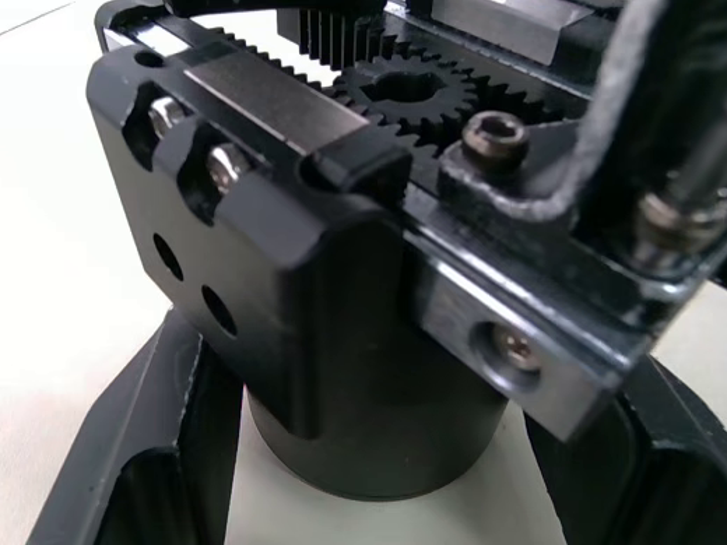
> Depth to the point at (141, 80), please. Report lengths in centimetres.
5.6 centimetres.
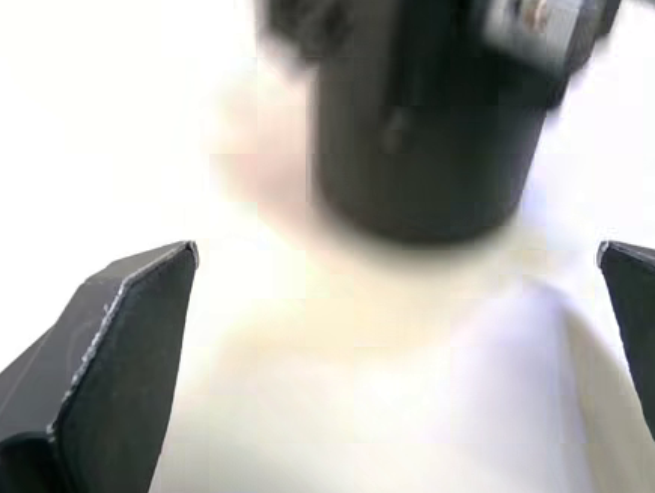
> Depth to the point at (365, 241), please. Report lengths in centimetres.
12.4 centimetres.
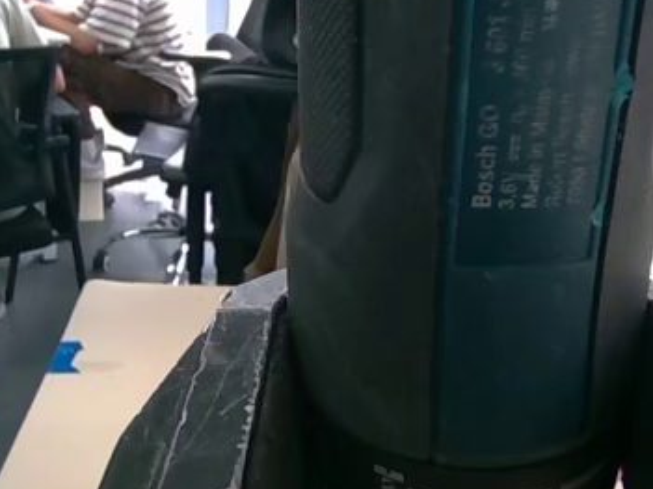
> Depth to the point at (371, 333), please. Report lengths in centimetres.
6.7 centimetres.
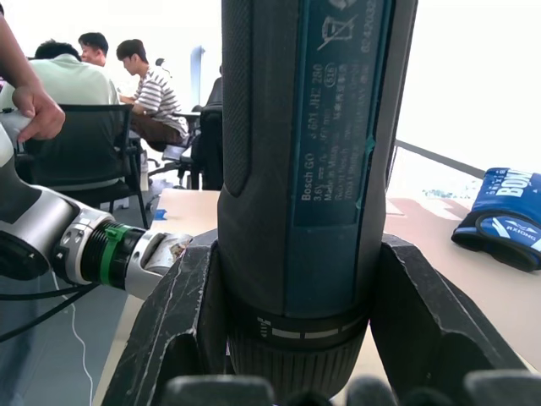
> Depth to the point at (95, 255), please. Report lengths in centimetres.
28.5 centimetres.
